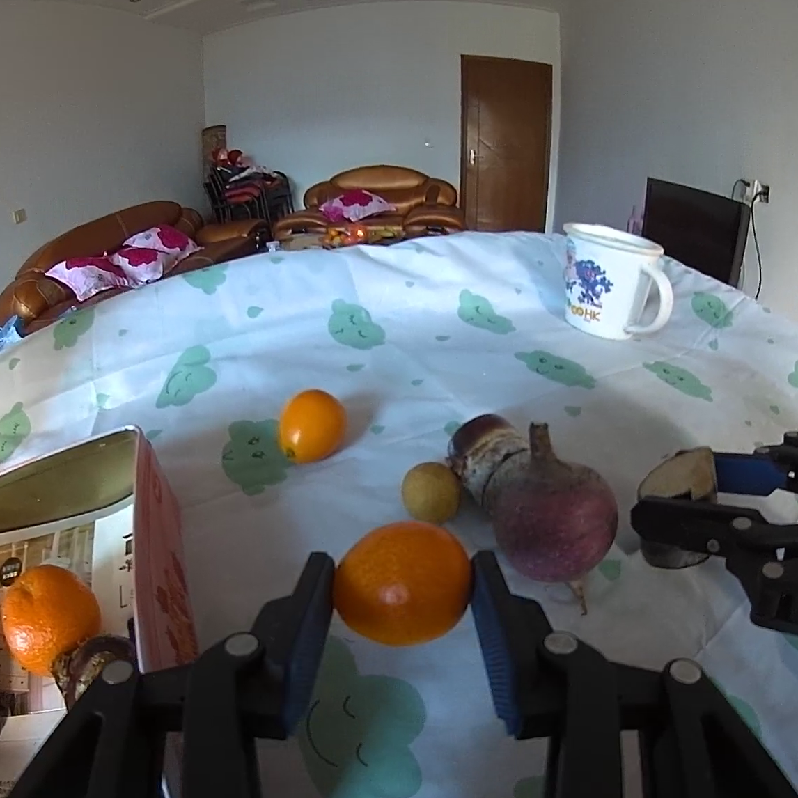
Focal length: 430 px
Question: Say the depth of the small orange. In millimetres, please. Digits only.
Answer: 211

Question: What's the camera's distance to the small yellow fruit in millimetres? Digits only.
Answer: 181

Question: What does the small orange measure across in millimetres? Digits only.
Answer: 36

